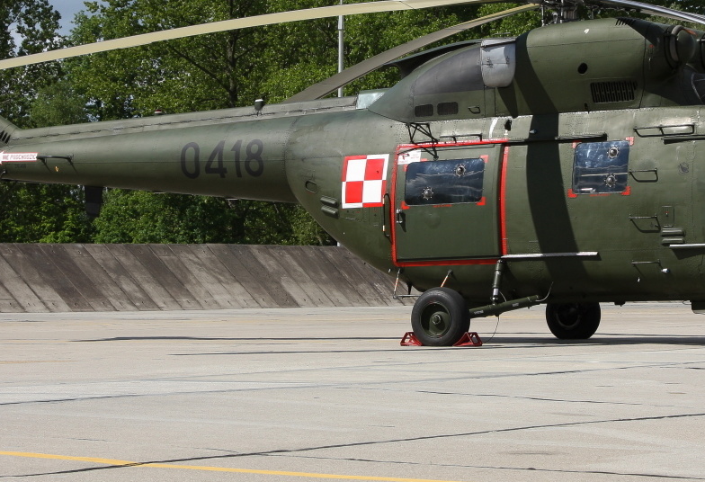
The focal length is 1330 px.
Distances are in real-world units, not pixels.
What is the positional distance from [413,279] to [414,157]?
67.9 inches

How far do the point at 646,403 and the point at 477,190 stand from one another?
7977 mm

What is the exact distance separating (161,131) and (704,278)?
8521 mm

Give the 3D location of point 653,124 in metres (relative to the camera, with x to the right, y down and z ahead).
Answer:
(3.80, -1.47, 16.61)

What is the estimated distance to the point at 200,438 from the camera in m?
8.19

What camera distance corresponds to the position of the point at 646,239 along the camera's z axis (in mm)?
16698

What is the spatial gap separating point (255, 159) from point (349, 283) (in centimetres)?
2264

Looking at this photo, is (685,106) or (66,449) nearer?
(66,449)

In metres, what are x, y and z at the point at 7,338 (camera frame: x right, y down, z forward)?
(-5.27, 1.49, 20.57)

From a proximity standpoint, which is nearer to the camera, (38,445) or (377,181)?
(38,445)

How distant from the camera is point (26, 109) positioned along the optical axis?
2743 inches

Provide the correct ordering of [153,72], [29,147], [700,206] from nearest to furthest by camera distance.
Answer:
[700,206] < [29,147] < [153,72]

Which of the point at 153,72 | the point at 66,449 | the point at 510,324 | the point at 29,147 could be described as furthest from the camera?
the point at 153,72

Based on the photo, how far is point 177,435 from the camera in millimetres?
8319

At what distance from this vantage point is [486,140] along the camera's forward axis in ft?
57.9

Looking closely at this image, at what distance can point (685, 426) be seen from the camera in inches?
339

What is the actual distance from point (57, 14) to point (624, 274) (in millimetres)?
59453

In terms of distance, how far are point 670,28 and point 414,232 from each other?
440 centimetres

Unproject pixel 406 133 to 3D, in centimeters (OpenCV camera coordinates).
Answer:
(75, -148, 1823)

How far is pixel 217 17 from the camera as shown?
6087cm

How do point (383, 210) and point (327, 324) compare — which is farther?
point (327, 324)

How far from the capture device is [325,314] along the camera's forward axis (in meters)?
34.0

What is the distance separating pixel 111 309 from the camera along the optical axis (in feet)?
117
